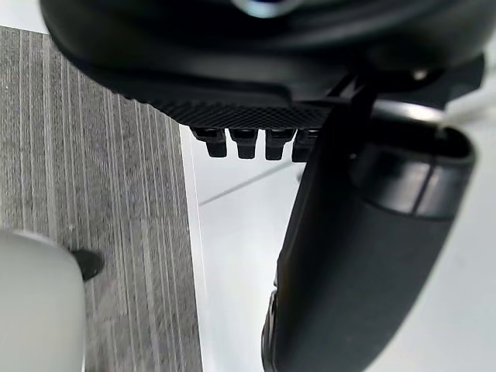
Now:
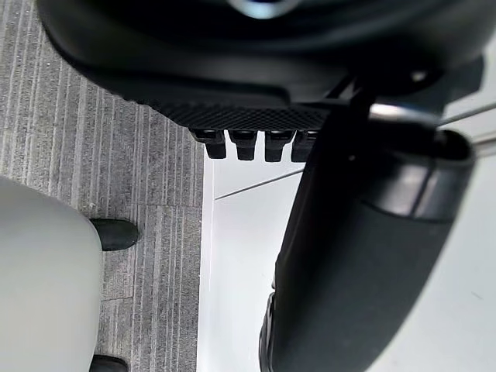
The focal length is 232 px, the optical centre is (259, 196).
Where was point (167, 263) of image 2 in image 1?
[158, 275]
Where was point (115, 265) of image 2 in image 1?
[105, 285]
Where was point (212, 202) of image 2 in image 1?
[197, 209]
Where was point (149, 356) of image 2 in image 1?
[154, 371]
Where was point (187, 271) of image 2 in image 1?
[180, 281]
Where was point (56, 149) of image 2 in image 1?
[26, 174]
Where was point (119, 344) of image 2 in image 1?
[121, 364]
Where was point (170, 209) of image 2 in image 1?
[154, 221]
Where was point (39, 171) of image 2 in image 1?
[10, 200]
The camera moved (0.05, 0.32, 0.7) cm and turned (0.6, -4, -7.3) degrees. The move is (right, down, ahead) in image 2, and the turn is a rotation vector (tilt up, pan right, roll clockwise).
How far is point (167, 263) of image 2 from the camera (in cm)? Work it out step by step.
Match in image 1: (158, 275)
Lens distortion: small
Corrected for the turn = (158, 275) rotated by (-0.6, 4, 7.3) degrees = (167, 263)
Disparity in x = 167 − 167 = 0 px, too small to triangulate
Depth by eye ≈ 57.7 cm
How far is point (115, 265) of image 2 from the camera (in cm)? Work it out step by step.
Match in image 1: (105, 285)
Lens distortion: small
Corrected for the turn = (105, 285) rotated by (-0.6, 4, 7.3) degrees = (117, 265)
Disparity in x = 117 − 115 = 2 px, too small to triangulate
Depth by eye ≈ 52.9 cm
